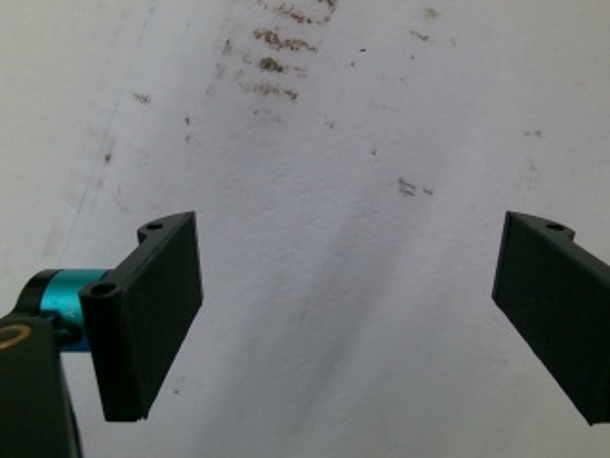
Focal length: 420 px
How far from the camera would you say point <292, 367> is in inches? Digits only.
8

Is point <37, 300> more than 1.7in from where the picture was taken? Reply YES or NO.
YES

What's the depth to point <111, 115> in inches? Digits only.
7

What's the range from the camera to point <283, 266> in inches? Digits only.
7

I want to know how far point <111, 115> is from point <283, 266>. (in inches) Digits only.
4

